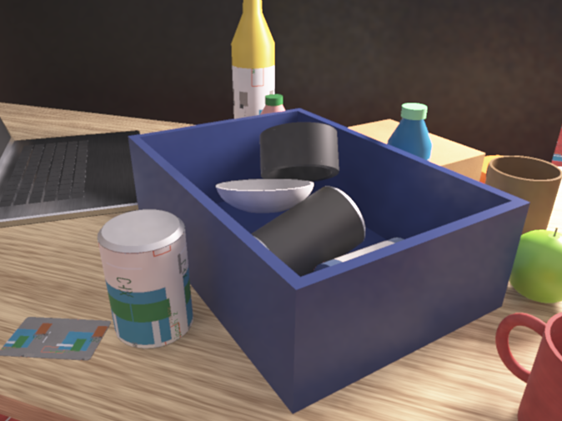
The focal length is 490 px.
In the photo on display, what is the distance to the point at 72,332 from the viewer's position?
1.526ft

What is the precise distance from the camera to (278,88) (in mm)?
1121

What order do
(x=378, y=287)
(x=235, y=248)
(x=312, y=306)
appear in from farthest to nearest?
1. (x=235, y=248)
2. (x=378, y=287)
3. (x=312, y=306)

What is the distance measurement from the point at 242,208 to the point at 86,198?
299 mm

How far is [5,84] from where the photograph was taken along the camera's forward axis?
1.377 metres

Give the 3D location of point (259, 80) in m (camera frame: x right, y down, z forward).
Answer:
(-0.037, -0.229, 0.865)

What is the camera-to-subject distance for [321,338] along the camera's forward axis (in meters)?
0.365

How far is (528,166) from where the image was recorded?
2.237 feet

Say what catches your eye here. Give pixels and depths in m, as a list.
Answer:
- can (314, 231): 0.485 m
- card (56, 338): 0.457 m
- bowl (264, 197): 0.495 m

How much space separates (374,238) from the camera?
624 millimetres

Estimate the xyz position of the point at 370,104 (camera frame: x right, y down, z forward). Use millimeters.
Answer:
(195, -230, 1068)

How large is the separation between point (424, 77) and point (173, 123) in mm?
539

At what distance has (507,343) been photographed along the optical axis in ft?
1.313

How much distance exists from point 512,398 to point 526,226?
299mm

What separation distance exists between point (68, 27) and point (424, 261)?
1168 mm

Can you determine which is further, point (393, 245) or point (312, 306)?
point (393, 245)

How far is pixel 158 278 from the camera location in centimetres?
41.3

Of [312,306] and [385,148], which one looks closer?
[312,306]
